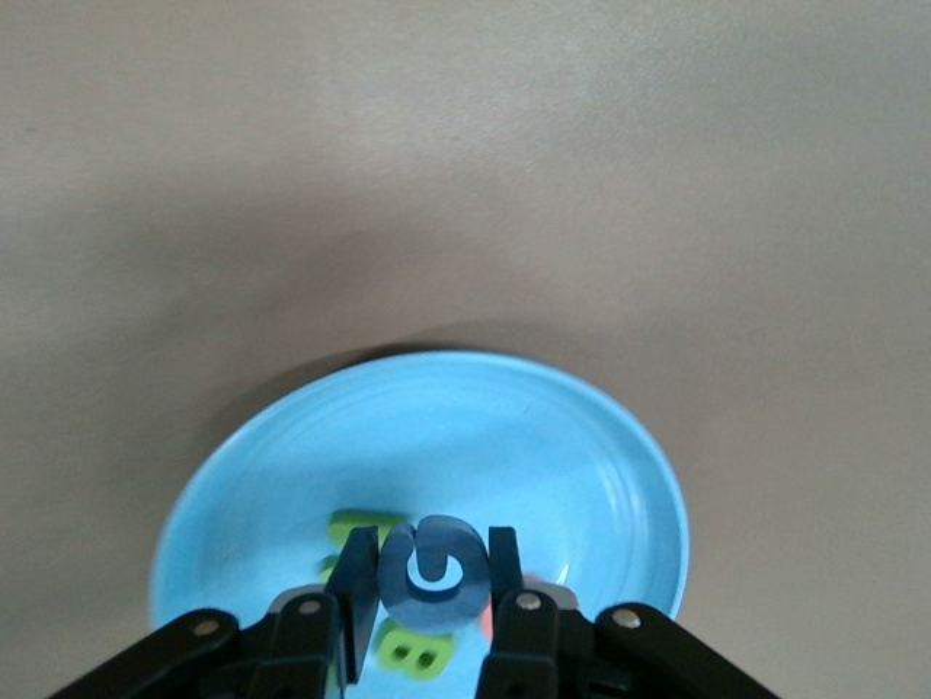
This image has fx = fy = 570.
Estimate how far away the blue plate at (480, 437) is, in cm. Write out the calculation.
True span ~ 17.2 cm
Edges: (184, 492), (675, 480)
Span in pixels = sqrt((675 - 184)**2 + (492 - 480)**2) = 491 px
Distance = focal length * true span / span in pixels = 570 * 17.2 / 491 = 20.0 cm
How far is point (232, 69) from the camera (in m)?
0.168
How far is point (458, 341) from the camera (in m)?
0.206
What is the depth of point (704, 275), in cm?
21.2
